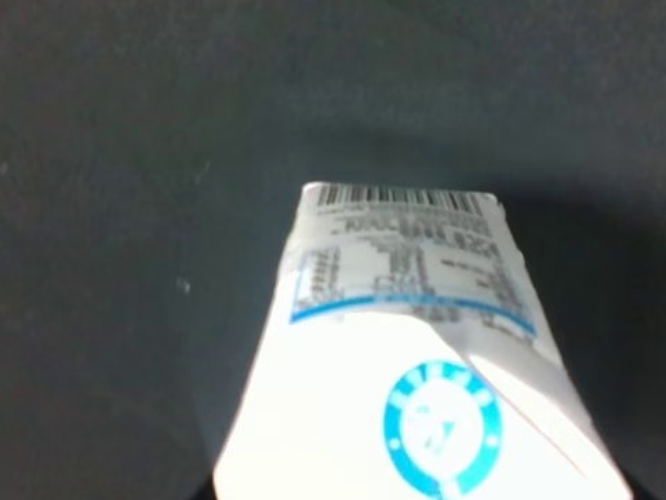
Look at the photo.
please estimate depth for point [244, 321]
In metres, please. I'd say 0.251 m.
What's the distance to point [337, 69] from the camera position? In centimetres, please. Point [337, 69] sits about 22.8 cm away.
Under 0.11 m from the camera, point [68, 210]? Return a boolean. false
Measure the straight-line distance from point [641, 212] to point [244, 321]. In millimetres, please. Somewhere around 120 mm.
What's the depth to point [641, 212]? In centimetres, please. Close to 23.3 cm.
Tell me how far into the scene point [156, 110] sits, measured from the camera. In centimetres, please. That's 23.5 cm.
